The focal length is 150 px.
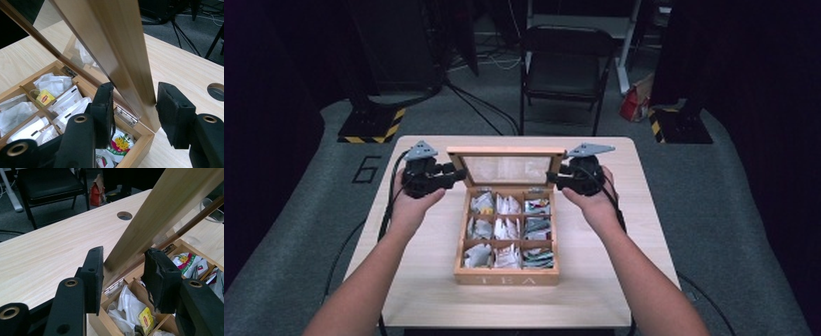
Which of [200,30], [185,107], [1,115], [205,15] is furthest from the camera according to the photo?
[205,15]

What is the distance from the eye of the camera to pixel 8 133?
214 millimetres

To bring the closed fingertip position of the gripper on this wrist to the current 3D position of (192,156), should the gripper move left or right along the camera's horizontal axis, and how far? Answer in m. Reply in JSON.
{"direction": "right", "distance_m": 0.021}

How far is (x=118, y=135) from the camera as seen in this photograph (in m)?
0.212

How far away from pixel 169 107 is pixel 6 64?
1.568 ft

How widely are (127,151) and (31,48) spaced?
1.395ft

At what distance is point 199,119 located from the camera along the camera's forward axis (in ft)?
0.212

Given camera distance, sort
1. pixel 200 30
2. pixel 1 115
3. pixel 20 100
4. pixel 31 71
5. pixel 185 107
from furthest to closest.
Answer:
pixel 200 30, pixel 31 71, pixel 20 100, pixel 1 115, pixel 185 107

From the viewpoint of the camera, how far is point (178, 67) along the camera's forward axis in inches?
14.45

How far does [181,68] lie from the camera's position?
1.198 feet

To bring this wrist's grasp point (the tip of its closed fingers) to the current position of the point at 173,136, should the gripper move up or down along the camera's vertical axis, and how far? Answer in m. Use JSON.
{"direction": "down", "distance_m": 0.020}

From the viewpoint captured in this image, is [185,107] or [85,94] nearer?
[185,107]

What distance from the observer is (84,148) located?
53mm

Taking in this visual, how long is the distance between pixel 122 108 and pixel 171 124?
5.74 inches

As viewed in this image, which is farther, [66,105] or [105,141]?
[66,105]

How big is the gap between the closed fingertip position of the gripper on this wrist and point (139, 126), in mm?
105

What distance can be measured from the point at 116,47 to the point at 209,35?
1785 mm

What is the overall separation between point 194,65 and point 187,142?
0.347 metres

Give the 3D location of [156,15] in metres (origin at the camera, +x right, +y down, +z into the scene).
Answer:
(0.486, -0.754, 1.625)

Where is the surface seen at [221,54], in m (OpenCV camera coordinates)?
(0.957, -0.254, 1.258)

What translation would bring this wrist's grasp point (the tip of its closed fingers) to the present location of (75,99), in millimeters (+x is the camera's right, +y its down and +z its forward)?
(-77, 20, 147)

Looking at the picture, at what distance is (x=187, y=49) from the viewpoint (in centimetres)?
135.7

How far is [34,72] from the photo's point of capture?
400 millimetres

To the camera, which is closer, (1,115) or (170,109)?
(170,109)

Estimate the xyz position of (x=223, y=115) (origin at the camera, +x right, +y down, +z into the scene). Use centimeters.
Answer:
(21.5, 6.0, 27.7)

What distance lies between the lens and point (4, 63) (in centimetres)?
43.3

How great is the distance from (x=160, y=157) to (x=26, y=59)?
16.38 inches
